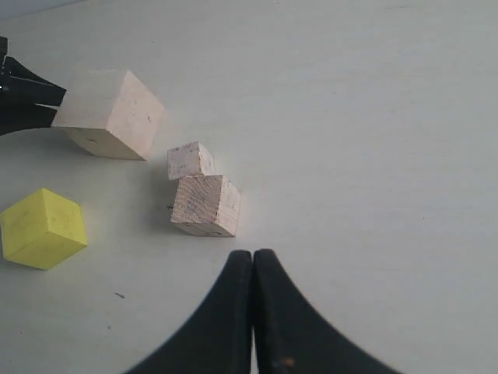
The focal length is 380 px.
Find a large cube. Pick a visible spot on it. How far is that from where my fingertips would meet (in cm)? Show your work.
Where the fingertips would meet: at (252, 279), depth ≈ 12.0 cm
Large cube: at (42, 227), depth ≈ 40.5 cm
Ahead = object depth - fingertip depth = 40.5 - 12.0 = 28.5 cm
Right of the fingertips ≈ -21.7 cm
Down from the fingertips ≈ 2.5 cm
Straight-line distance = sqrt(ahead^2 + right^2 + down^2) = sqrt(28.5^2 + (-21.7)^2 + 2.5^2) = 35.9 cm
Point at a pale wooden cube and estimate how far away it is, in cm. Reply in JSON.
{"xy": [110, 113], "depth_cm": 40.7}
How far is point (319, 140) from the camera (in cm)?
40.8
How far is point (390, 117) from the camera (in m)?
0.392
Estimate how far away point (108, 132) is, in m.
0.409
